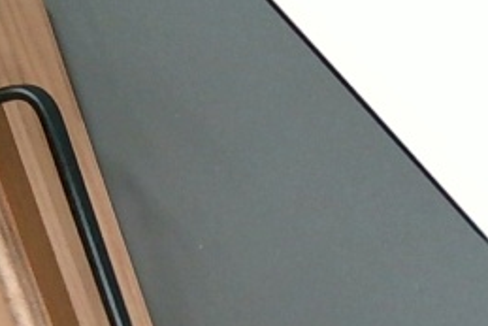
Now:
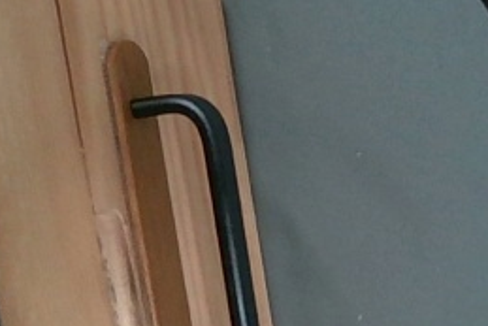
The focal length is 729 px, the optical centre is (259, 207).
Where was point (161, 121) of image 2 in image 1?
[6, 107]
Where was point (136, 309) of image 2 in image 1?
[8, 250]
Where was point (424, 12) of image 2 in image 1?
out of view
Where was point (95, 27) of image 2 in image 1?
out of view
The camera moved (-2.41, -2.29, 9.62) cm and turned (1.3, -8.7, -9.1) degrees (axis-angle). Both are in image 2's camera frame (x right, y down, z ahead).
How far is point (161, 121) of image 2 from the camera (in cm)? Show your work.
In image 1: (6, 107)
Lens distortion: small
Corrected for the turn = (6, 107) rotated by (-1.3, 8.7, 9.1) degrees = (142, 99)
Disparity in y = 99 − 121 = -22 px
Pixels from centre = 99 − 207 = -108 px
Depth = (focal length × move down − pixels from centre × move ahead) / disparity = (729 × (-2.29) − (-108) × 9.62) / (-22) = (-1669.41 − (-1038.96)) / (-22) = -630.45 / (-22) = 28.7 cm
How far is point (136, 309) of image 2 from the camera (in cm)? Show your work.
In image 1: (8, 250)
Lens distortion: small
Corrected for the turn = (8, 250) rotated by (-1.3, 8.7, 9.1) degrees = (121, 234)
Disparity in y = 234 − 309 = -75 px
Pixels from centre = 234 − 207 = 27 px
Depth = (focal length × move down − pixels from centre × move ahead) / disparity = (729 × (-2.29) − 27 × 9.62) / (-75) = (-1669.41 − 259.74) / (-75) = -1929.15 / (-75) = 25.7 cm
